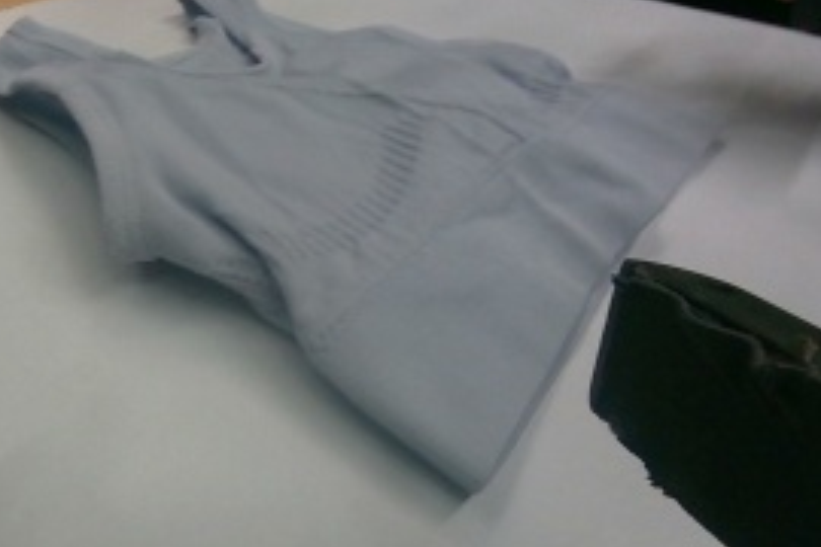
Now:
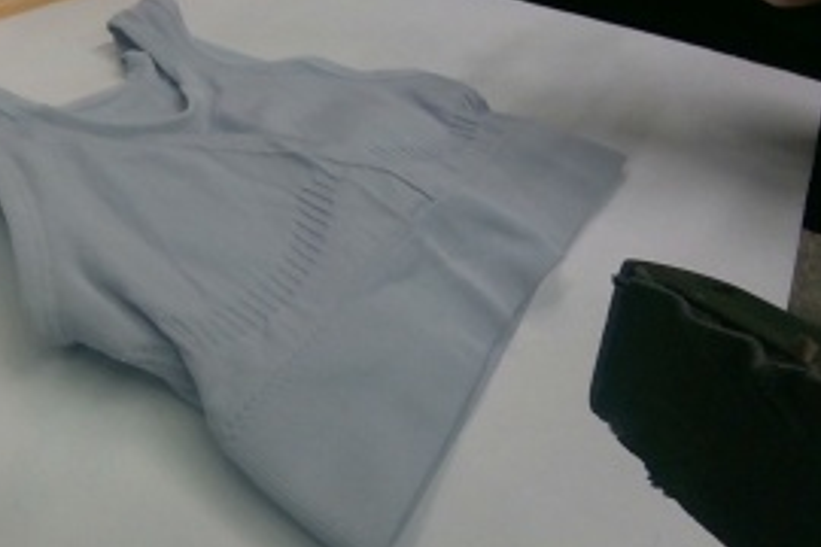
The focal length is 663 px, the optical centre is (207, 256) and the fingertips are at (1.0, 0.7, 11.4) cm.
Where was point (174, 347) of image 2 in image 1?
[262, 260]
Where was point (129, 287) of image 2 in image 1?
[215, 201]
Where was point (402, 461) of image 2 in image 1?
[504, 385]
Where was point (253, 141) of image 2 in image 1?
[335, 82]
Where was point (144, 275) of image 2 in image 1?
[230, 192]
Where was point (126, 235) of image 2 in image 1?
[209, 158]
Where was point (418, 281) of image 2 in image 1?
[512, 217]
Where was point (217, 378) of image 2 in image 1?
[307, 290]
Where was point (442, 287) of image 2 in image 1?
[538, 225]
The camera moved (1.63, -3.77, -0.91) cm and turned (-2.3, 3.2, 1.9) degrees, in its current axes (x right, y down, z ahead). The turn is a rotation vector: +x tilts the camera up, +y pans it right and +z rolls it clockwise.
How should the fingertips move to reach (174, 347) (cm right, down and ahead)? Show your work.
In image 1: (262, 260)
Lens distortion: small
Corrected for the turn = (262, 260) rotated by (2.3, -3.2, -1.9) degrees = (225, 232)
Shift in y = 232 - 347 = -115 px
Pixels from centre = 232 - 256 = -24 px
Depth = (focal length * move down - pixels from centre * move ahead) / shift = (663 * (-3.77) - (-24) * (-0.91)) / (-115) = (-2499.51 - 21.84) / (-115) = -2521.35 / (-115) = 21.9 cm
Right of the camera = (x - centre x) * depth / focal length = (174 - 207) * 21.9 / 663 = -1.1 cm
Down from the camera = (y - centre y) * depth / focal length = (347 - 256) * 21.9 / 663 = 3.0 cm
From the fingertips = (right, down, depth) - fingertips = (-1.1, 3.0, 21.9) - (1.0, 0.7, 11.4) = (-2.1, 2.3, 10.5) cm
Between the fingers? no
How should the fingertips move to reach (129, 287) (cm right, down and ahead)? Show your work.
In image 1: (215, 201)
Lens distortion: small
Corrected for the turn = (215, 201) rotated by (2.3, -3.2, -1.9) degrees = (176, 174)
Shift in y = 174 - 287 = -113 px
Pixels from centre = 174 - 256 = -82 px
Depth = (focal length * move down - pixels from centre * move ahead) / shift = (663 * (-3.77) - (-82) * (-0.91)) / (-113) = (-2499.51 - 74.62) / (-113) = -2574.13 / (-113) = 22.8 cm
Right of the camera = (x - centre x) * depth / focal length = (129 - 207) * 22.8 / 663 = -2.7 cm
Down from the camera = (y - centre y) * depth / focal length = (287 - 256) * 22.8 / 663 = 1.1 cm
From the fingertips = (right, down, depth) - fingertips = (-2.7, 1.1, 22.8) - (1.0, 0.7, 11.4) = (-3.7, 0.4, 11.4) cm
Between the fingers? no
